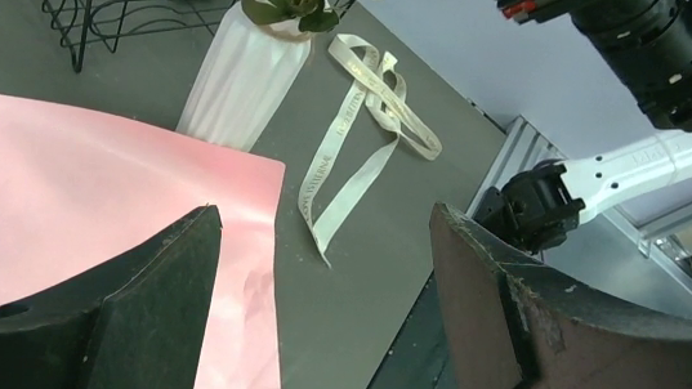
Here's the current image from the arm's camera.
how far left or right do the fingers have to go to be in line with the salmon-pink paper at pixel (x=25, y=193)
Round it.
I need to move sideways to line up with the salmon-pink paper, and the move is 27 cm left.
How far ahead of the fingertips is the salmon-pink paper, measured along the gripper's pointing direction? Round it.
The axial distance from the jaws to the salmon-pink paper is 18 cm.
